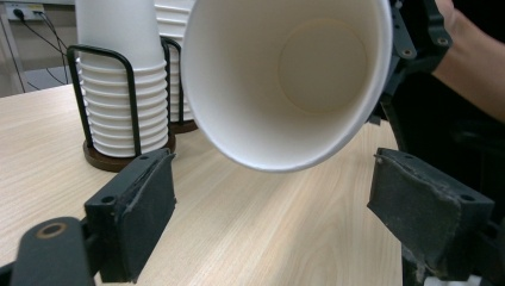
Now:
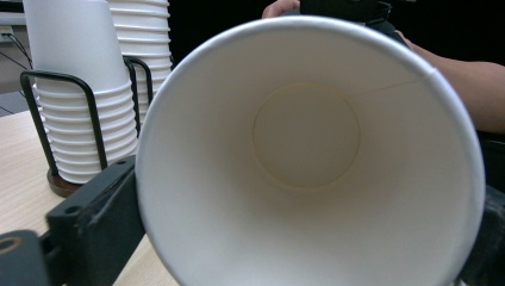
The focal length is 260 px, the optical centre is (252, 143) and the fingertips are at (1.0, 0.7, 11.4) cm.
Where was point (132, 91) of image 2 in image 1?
[166, 71]
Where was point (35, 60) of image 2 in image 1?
[81, 35]
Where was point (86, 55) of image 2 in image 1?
[128, 32]
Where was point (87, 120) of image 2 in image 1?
[125, 96]
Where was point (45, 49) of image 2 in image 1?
[91, 25]
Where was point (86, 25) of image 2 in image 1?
[130, 4]
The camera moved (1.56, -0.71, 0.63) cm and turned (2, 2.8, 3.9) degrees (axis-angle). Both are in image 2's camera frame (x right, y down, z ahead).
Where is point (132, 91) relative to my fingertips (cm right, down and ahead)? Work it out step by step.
Match in image 1: (166, 71)
Lens distortion: small
Corrected for the turn = (166, 71) rotated by (-2, -2.8, -3.9) degrees = (148, 86)
Shift in x = 148 − 132 = 16 px
Pixels from centre = 148 − 252 = -104 px
Depth = (focal length × move right − pixels from centre × move ahead) ÷ shift = (260 × 1.56 − (-104) × 0.63) ÷ 16 = (405.6 − (-65.52)) ÷ 16 = 471.12 ÷ 16 = 29.4 cm
Right of the camera = (x − centre x) × depth ÷ focal length = (132 − 252) × 29.4 ÷ 260 = -13.6 cm
Down from the camera = (y − centre y) × depth ÷ focal length = (91 − 143) × 29.4 ÷ 260 = -5.9 cm
From the fingertips = (right, down, depth) − fingertips = (-13.6, -5.9, 29.4) − (1.0, 0.7, 11.4) = (-14.6, -6.6, 18.0) cm
Between the fingers? no
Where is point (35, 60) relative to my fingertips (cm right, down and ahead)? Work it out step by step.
Match in image 1: (81, 35)
Lens distortion: small
Corrected for the turn = (81, 35) rotated by (-2, -2.8, -3.9) degrees = (58, 54)
Shift in x = 58 − 35 = 23 px
Pixels from centre = 58 − 252 = -194 px
Depth = (focal length × move right − pixels from centre × move ahead) ÷ shift = (260 × 1.56 − (-194) × 0.63) ÷ 23 = (405.6 − (-122.22)) ÷ 23 = 527.82 ÷ 23 = 22.9 cm
Right of the camera ≈ -19.4 cm
Down from the camera ≈ -7.5 cm
From the fingertips = (right, down, depth) − fingertips = (-19.4, -7.5, 22.9) − (1.0, 0.7, 11.4) = (-20.4, -8.2, 11.5) cm
Between the fingers? no
